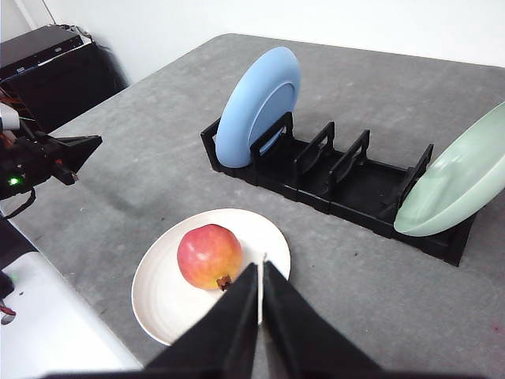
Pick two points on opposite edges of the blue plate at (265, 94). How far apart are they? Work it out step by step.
Real span ≈ 17.8 cm
Edges: (217, 155), (295, 58)
Span in pixels = √((295 − 217)² + (155 − 58)²) = 124 px
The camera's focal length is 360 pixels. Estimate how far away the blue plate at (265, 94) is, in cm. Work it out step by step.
Distance from the camera = focal length × real span / span in pixels = 360 × 17.8 / 124 = 51.7 cm
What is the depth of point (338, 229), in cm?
48.5
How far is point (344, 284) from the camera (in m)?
0.424
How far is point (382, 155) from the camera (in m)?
0.576
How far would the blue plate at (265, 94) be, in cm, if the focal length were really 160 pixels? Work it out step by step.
Distance from the camera = focal length × real span / span in pixels = 160 × 17.8 / 124 = 23.0 cm
